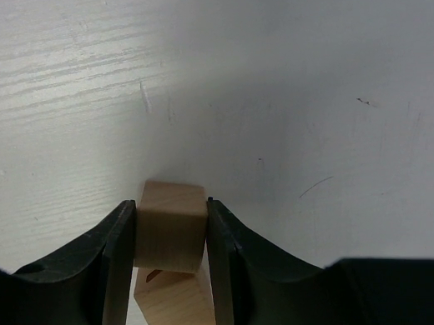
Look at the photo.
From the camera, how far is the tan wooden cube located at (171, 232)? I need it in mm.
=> It's 133 mm away.
